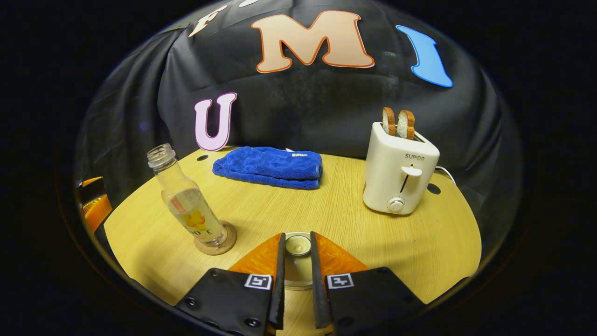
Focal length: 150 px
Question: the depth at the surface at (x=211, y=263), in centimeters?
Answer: Roughly 17.5 cm.

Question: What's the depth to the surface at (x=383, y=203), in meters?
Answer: Roughly 0.257 m.

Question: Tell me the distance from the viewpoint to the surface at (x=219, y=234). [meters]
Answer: Roughly 0.209 m.

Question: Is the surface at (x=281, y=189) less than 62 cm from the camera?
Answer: Yes.

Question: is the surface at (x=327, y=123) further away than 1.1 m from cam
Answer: No.

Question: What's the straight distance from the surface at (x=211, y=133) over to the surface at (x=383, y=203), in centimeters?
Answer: Roughly 84.5 cm.

